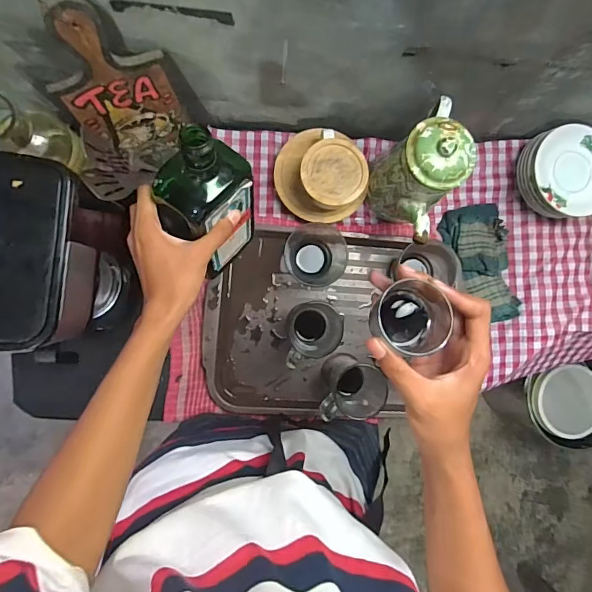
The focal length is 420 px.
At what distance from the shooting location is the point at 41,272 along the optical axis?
1.462 ft

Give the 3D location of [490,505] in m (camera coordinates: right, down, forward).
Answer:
(0.724, 0.772, 1.535)

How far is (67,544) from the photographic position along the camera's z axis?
344mm

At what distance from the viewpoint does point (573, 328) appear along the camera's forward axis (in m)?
0.716

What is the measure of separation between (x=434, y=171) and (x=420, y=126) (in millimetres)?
65

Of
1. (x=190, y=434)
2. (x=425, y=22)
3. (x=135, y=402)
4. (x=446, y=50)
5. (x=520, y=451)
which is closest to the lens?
(x=135, y=402)

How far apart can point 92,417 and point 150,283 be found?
0.405 feet

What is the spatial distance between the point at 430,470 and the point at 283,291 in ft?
1.388

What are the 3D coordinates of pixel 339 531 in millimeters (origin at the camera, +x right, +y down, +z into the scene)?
(36, 185, 339)

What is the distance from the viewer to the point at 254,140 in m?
0.711

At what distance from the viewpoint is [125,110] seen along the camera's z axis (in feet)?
1.881

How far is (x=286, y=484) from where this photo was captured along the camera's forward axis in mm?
371

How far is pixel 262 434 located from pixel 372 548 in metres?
0.243

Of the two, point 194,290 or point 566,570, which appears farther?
point 566,570

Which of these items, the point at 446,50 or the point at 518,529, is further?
the point at 518,529

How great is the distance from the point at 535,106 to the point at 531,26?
223 millimetres

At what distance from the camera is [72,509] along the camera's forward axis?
35.2 cm

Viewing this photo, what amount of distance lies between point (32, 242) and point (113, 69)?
0.749ft

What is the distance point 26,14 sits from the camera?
47.3 cm

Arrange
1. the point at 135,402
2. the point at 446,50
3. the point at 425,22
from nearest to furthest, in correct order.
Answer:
the point at 135,402 < the point at 425,22 < the point at 446,50

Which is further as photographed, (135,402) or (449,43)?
(449,43)

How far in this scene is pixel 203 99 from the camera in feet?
2.156

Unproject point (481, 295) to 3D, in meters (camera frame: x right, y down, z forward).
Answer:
(0.334, -0.002, 0.727)
